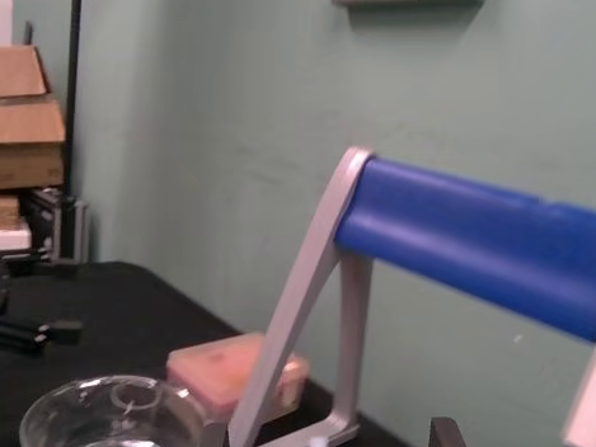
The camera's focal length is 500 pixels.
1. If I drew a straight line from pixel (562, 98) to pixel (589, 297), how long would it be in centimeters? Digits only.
45.9
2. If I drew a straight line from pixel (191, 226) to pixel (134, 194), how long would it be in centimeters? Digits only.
32.7
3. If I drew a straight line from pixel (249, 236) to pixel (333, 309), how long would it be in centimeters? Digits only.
27.7
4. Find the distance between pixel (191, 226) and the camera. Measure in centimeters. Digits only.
126.8
